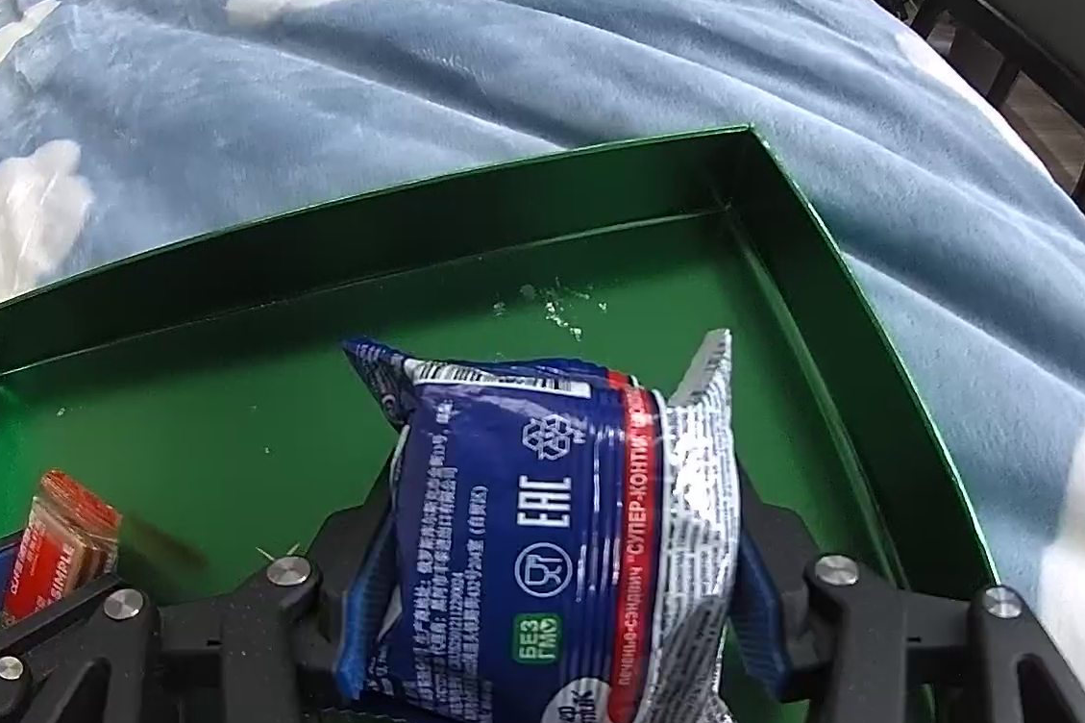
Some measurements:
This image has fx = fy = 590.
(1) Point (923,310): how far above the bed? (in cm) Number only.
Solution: 0.0
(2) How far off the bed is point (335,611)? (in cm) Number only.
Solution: 4.4
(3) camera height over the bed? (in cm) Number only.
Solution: 12.6
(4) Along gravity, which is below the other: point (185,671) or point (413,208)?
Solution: point (413,208)
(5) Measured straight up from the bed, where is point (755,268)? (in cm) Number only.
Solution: 0.0
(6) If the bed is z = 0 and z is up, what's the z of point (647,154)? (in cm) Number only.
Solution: 2.2
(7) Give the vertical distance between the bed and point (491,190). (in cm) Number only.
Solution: 1.7
